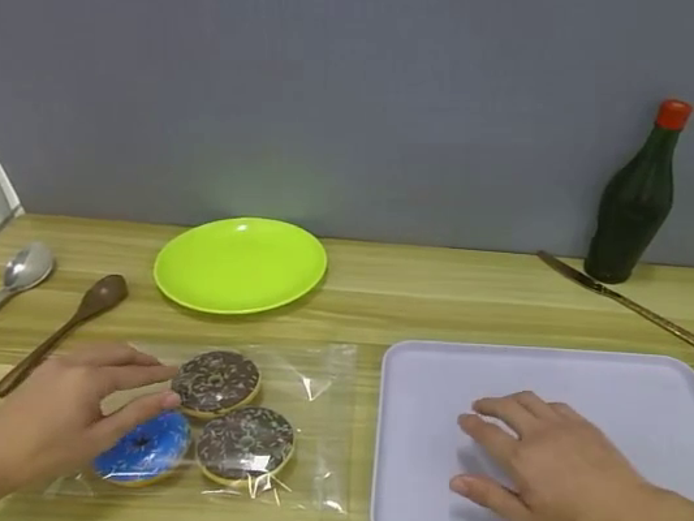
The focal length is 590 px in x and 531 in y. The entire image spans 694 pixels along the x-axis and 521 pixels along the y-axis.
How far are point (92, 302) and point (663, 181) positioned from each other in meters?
0.583

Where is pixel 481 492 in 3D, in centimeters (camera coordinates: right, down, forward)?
(8.9, 17.2, 38.0)

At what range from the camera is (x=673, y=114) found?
0.530m

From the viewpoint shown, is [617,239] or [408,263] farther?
[408,263]

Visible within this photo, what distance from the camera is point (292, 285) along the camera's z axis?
24.06 inches

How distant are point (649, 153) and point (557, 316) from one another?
0.680 feet

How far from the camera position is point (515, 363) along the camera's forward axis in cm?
53.3

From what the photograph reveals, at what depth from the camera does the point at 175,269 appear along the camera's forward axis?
614mm

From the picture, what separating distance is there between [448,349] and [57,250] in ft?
1.455

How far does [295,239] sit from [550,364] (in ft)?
0.976

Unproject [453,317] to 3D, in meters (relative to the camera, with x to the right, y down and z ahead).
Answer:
(0.109, 0.065, 0.591)

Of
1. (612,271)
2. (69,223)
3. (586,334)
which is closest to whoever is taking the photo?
(586,334)

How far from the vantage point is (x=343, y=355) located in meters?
0.548

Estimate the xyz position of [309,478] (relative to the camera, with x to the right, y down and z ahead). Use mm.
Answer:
(-27, 181, 442)

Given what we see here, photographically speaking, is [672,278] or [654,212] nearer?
[654,212]

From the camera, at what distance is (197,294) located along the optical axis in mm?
600

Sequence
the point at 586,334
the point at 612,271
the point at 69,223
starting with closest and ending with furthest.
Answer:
1. the point at 586,334
2. the point at 612,271
3. the point at 69,223

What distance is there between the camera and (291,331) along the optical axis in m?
0.577

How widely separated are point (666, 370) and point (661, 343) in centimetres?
4.9

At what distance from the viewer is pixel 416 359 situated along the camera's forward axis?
1.761 ft

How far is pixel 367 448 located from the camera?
471 millimetres

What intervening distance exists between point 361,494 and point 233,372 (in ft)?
0.506

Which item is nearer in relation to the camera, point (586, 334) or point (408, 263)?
point (586, 334)
